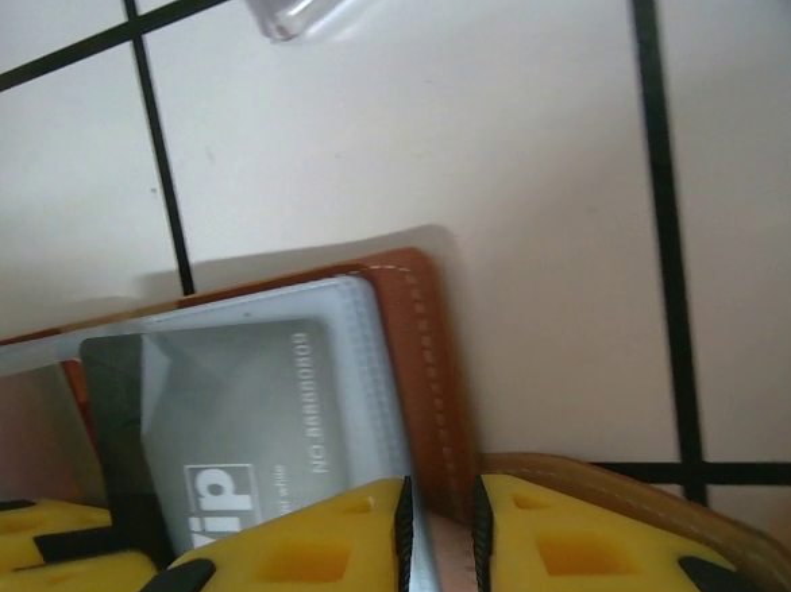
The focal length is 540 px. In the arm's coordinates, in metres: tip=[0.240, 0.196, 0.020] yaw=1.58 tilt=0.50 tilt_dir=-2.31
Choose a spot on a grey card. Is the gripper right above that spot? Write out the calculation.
Grey card: at (230, 397)
Where the gripper would land: (452, 492)
Gap right in the image ≈ -0.045 m
Gap up in the image ≈ 0.015 m
Image right, in the arm's axes = (cos(yaw), sin(yaw)) = (cos(1.58), sin(1.58)) = (-0.009, 1.000)
Image up, in the arm's axes = (-sin(yaw), cos(yaw)) = (-1.000, -0.009)
Move = gap right · image right + gap up · image up = -0.045 · (-0.009, 1.000) + 0.015 · (-1.000, -0.009) = (-0.015, -0.045) m
Target = tip + move = (0.240, 0.196) + (-0.015, -0.045) = (0.225, 0.151) m
Distance to move = √((-0.015)² + (-0.045)²) = 0.047 m
Lined up (within 0.02 m)? 0.047 ≥ 0.02, so no
